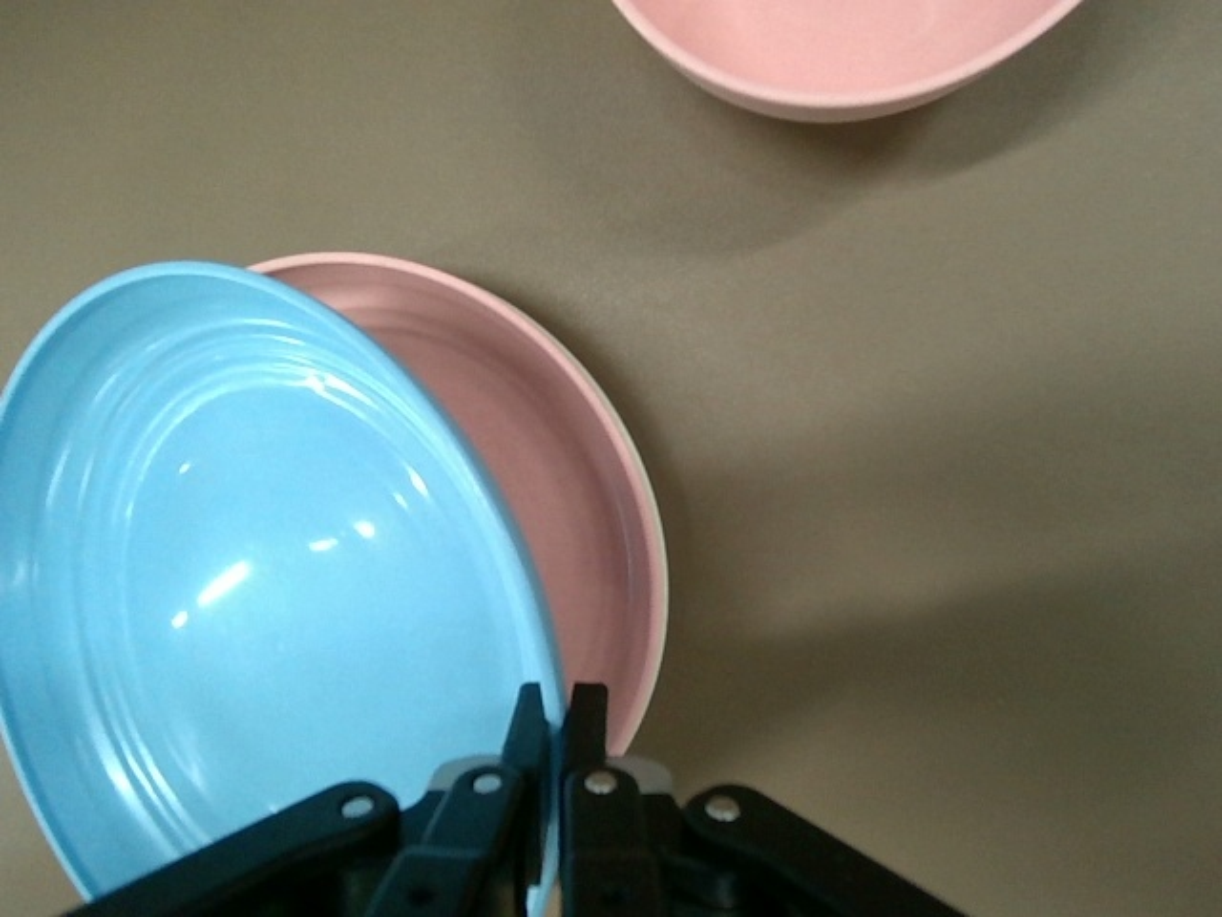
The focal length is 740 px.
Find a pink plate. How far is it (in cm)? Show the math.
Location: (575, 497)
Edges: (371, 255), (663, 647)
Apparent size = sqrt((663 - 371)^2 + (647 - 255)^2) = 489 px
Actual size ≈ 14.5 cm
Depth = focal length * actual size / apparent size = 740 * 14.5 / 489 = 21.9 cm
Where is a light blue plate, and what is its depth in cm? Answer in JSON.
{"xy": [251, 575], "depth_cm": 17.5}
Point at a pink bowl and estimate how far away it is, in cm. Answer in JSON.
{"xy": [841, 46], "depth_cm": 20.7}
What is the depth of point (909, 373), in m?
0.22
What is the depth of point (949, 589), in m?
0.22
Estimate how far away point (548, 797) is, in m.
0.13
